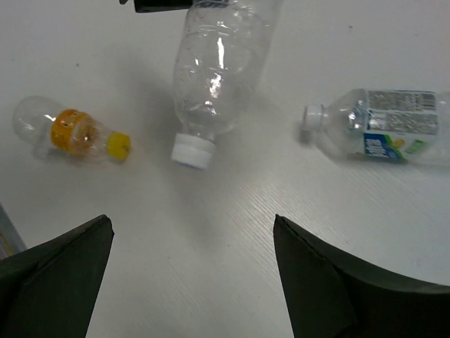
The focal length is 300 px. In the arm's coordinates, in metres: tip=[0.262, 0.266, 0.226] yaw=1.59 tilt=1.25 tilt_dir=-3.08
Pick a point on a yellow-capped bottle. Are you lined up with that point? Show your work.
Yellow-capped bottle: pixel (64, 122)
Where the gripper would land, going straight down: (223, 267)
Gap right in the image ≈ -0.191 m
Gap up in the image ≈ 0.169 m
Image right, in the arm's axes = (cos(yaw), sin(yaw)) = (cos(1.59), sin(1.59)) = (-0.019, 1.000)
Image up, in the arm's axes = (-sin(yaw), cos(yaw)) = (-1.000, -0.019)
Move = gap right × image right + gap up × image up = -0.191 × (-0.019, 1.000) + 0.169 × (-1.000, -0.019) = (-0.165, -0.194) m
Goal = tip + move = (0.262, 0.266) + (-0.165, -0.194) = (0.097, 0.072) m
Distance to move = √((-0.165)² + (-0.194)²) = 0.255 m
Lined up (within 0.02 m)? 0.255 ≥ 0.02, so no
